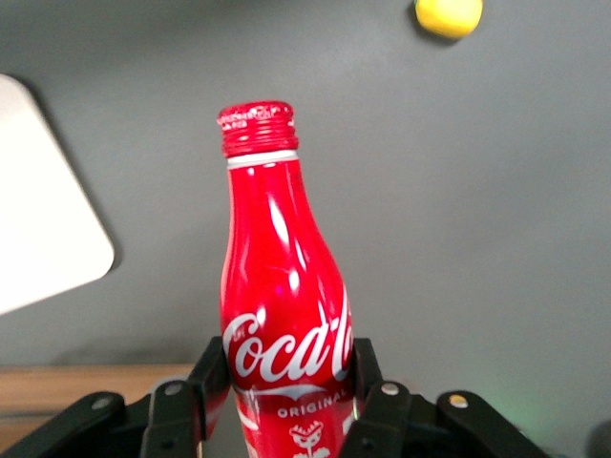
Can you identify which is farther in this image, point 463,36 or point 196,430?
point 463,36

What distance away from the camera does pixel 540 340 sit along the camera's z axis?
22.77 inches

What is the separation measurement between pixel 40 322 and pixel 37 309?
0.068 ft

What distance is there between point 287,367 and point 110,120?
1.502ft

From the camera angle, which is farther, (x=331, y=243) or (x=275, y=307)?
(x=331, y=243)

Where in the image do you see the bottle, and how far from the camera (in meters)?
(282, 277), 0.125 meters

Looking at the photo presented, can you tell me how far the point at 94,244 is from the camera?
49.3 centimetres

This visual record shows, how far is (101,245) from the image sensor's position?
49.4 cm

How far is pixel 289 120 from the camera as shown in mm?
130

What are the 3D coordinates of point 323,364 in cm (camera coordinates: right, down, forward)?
(0.5, 4.7, 12.9)

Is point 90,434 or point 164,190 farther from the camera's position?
point 164,190

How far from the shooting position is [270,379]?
5.01 inches

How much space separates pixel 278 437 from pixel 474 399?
7.1cm

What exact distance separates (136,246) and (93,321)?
5.12 inches

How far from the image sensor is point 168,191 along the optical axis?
496 millimetres

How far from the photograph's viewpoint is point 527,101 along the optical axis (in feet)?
1.591

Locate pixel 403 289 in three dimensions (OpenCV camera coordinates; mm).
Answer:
(141, 90, 553)

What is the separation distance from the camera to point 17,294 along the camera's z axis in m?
0.496
